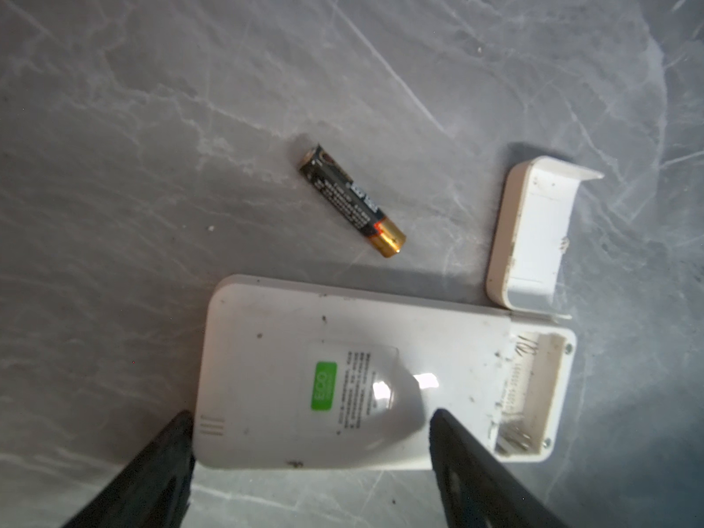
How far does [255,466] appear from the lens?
82mm

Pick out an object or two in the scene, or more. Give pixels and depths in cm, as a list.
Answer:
- remote [268, 329]: 8.0 cm

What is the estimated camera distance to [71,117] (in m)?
0.07

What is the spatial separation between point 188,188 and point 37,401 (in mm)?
77

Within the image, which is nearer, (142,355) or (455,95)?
(142,355)

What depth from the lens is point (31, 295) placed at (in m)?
0.08

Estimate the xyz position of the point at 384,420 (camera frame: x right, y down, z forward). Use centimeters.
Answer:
(0.9, 4.5, 9.4)

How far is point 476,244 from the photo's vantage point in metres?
0.13

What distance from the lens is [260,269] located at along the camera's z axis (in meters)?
0.10

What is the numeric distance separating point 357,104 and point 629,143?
129mm

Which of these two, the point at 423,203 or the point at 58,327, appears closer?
the point at 58,327

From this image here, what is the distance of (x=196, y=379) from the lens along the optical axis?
9.5 centimetres

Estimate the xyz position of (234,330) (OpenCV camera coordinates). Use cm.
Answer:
(-3.3, 1.7, 7.8)

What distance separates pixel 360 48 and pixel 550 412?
0.513ft

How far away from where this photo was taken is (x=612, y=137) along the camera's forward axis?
0.473ft

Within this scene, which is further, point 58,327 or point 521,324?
point 521,324

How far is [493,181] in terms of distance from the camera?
0.412ft

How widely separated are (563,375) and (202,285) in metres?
0.15
